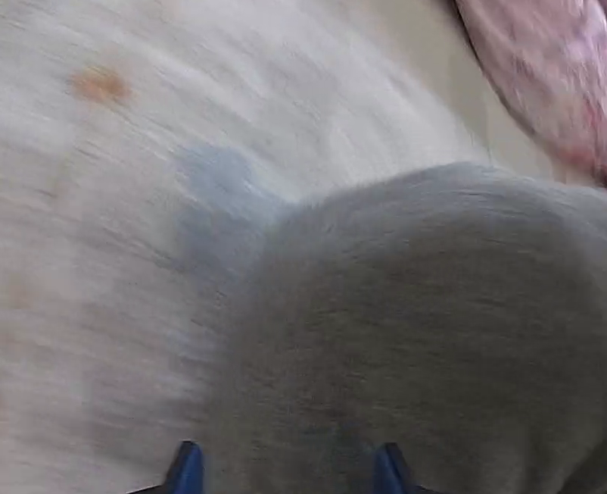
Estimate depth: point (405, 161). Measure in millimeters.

about 325mm

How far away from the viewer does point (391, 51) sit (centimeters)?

about 37.0cm

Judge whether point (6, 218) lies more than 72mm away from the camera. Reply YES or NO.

YES

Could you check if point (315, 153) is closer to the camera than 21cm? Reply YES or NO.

NO

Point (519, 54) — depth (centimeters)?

about 50.3cm

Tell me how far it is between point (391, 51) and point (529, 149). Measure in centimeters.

about 23.1cm

